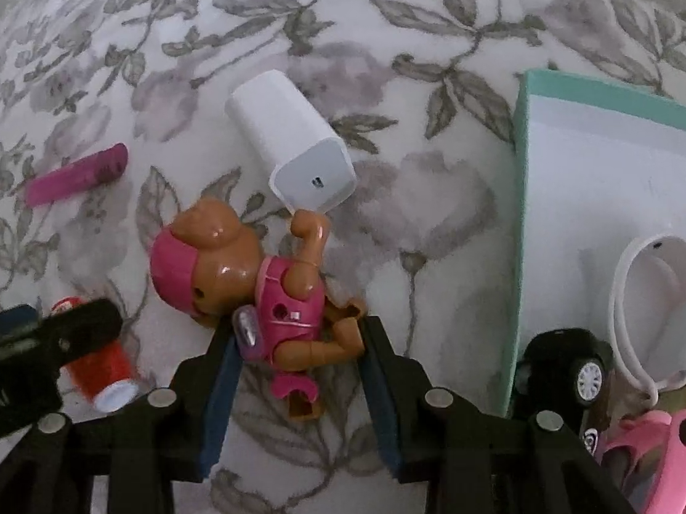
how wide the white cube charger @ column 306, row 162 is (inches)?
0.9 inches wide.
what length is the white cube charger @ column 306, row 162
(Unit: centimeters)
Estimated 5.6 centimeters.
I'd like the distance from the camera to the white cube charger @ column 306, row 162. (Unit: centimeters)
Close to 11.7 centimeters.
